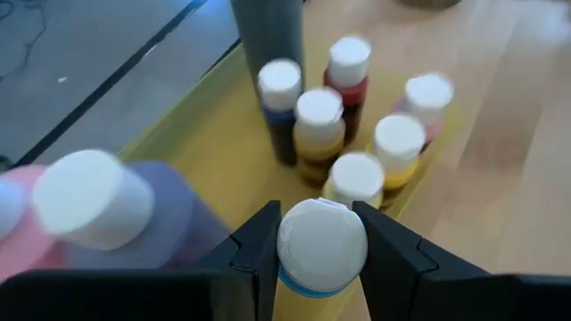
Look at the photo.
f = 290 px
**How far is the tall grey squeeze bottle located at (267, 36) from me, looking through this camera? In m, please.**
Approx. 0.196 m.

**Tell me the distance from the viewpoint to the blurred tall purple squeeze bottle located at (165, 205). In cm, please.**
Approx. 10.6 cm.

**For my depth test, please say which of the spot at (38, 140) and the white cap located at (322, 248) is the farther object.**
The spot at (38, 140).

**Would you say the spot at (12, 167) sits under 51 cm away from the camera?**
No.

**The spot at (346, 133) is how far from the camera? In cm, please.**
Approx. 25.2 cm.

